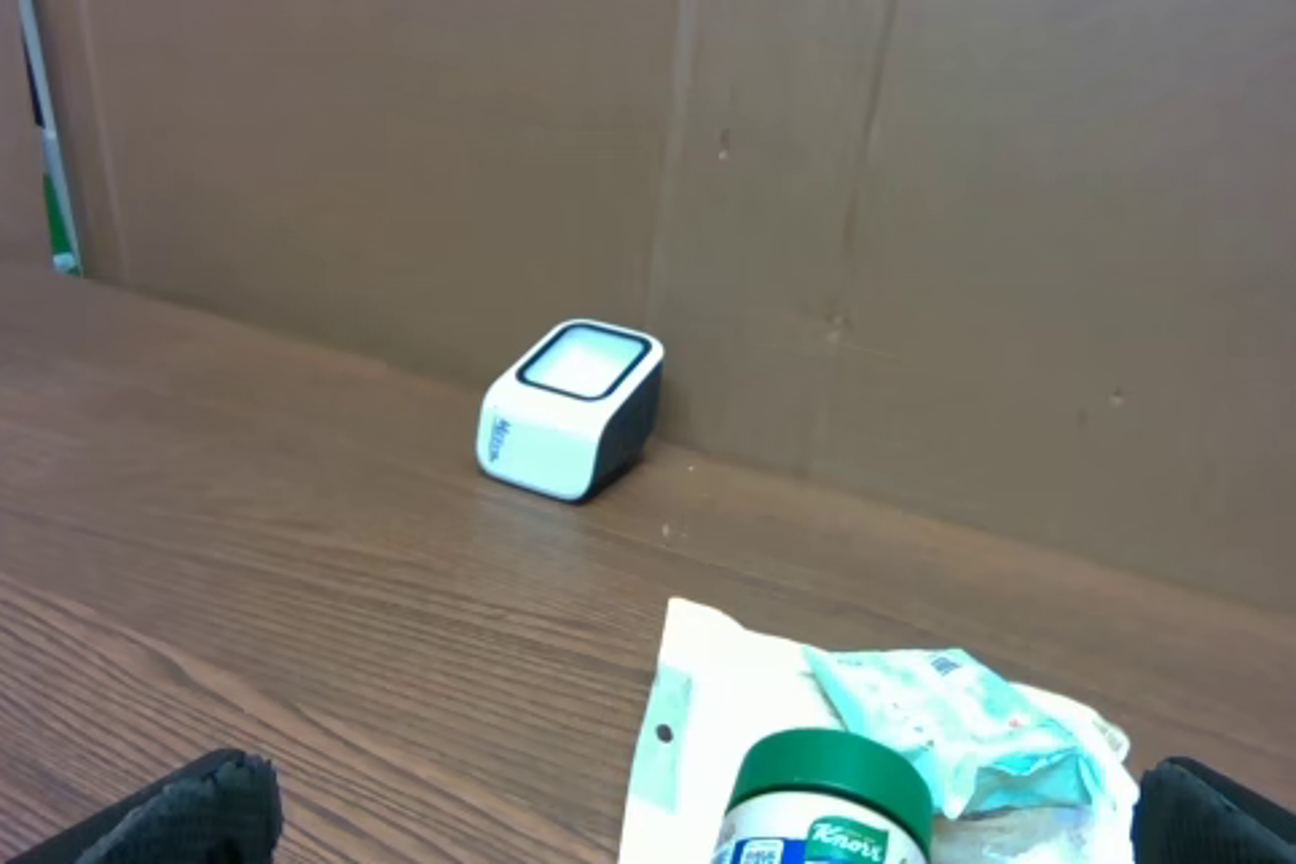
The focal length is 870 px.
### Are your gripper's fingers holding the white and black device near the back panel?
No, the device is resting on the wooden surface, away from your fingers.

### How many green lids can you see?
You can see one green lid.

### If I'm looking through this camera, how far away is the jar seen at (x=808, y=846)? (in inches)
Approximately 9.6 inches.

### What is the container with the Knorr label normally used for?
It is normally used for storing a food product such as seasoning.

